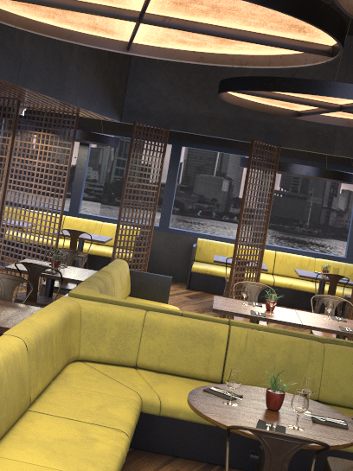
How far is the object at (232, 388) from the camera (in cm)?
447.9
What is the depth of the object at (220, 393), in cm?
465.4
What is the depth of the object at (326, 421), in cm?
443.8
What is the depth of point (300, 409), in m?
4.171
